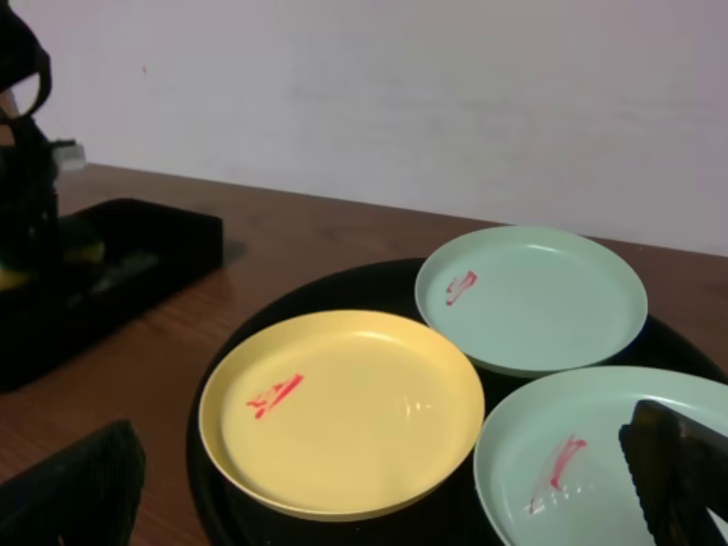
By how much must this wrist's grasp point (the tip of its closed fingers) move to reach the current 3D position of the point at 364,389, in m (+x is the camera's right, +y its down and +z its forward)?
(0.000, 0.049, 0.259)

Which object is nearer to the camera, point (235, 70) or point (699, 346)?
point (699, 346)

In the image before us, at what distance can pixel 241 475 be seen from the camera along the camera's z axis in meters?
0.292

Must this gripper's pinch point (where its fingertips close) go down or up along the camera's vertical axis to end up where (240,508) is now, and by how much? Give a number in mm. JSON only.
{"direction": "down", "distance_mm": 97}

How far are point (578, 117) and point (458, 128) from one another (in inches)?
5.15

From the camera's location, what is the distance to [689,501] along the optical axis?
6.9 centimetres

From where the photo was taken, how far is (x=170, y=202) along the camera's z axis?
71.3 cm

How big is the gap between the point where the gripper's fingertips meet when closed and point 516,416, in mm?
243

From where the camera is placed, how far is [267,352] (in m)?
0.376

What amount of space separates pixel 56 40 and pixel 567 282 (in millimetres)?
837

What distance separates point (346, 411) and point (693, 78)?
45.3 cm

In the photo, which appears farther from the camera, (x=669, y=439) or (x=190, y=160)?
(x=190, y=160)

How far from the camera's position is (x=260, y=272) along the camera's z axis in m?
0.523

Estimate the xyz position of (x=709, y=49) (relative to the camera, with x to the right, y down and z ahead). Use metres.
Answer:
(0.323, -0.209, 0.450)

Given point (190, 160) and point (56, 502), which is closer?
point (56, 502)

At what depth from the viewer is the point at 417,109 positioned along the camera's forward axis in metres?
0.587

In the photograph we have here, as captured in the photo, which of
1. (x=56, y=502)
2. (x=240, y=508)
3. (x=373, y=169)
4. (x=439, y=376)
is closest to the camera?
(x=56, y=502)

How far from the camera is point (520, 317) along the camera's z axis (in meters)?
0.406

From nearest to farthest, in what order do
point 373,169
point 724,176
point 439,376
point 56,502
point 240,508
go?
point 56,502 → point 240,508 → point 439,376 → point 724,176 → point 373,169

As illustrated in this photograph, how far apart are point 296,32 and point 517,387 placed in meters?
0.493

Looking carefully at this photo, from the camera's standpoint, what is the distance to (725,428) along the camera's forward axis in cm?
29.7

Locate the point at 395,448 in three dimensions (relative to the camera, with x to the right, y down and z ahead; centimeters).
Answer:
(2.0, 11.0, 30.8)

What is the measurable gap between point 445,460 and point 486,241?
0.761 ft

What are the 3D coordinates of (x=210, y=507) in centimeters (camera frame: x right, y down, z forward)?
(-8.4, 12.8, 26.9)

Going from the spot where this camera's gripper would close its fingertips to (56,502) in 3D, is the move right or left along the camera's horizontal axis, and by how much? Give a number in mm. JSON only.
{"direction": "left", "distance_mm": 48}

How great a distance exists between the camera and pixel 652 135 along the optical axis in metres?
0.499

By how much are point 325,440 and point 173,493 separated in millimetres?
94
